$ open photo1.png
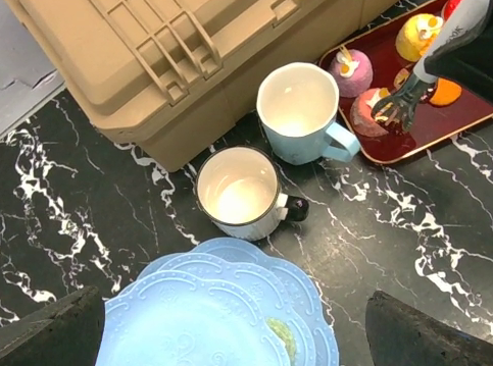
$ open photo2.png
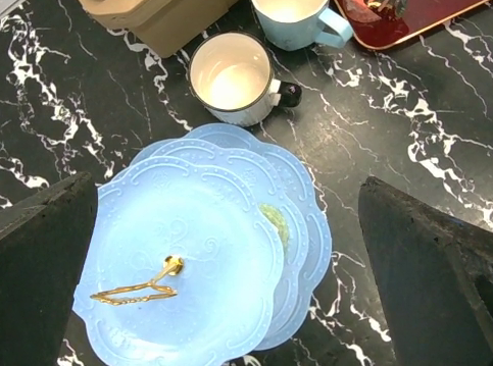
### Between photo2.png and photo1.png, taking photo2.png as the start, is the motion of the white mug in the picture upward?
No

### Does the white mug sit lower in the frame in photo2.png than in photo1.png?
No

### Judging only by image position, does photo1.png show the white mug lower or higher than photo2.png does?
Lower

